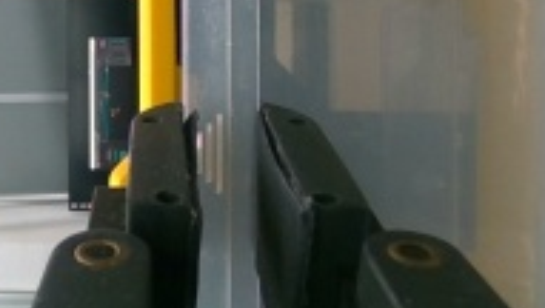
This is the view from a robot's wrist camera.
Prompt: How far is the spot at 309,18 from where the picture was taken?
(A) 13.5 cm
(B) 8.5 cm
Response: (A)

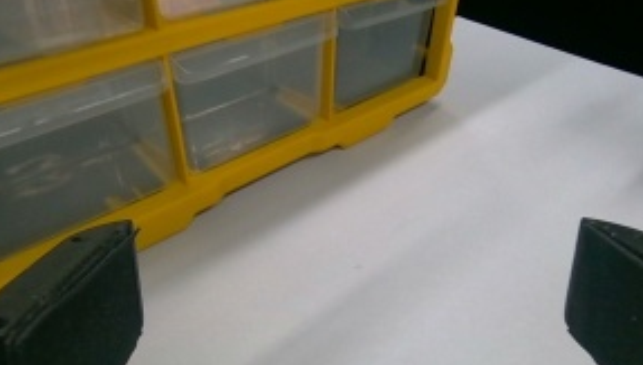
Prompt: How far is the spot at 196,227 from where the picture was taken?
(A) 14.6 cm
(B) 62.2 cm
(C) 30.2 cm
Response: (C)

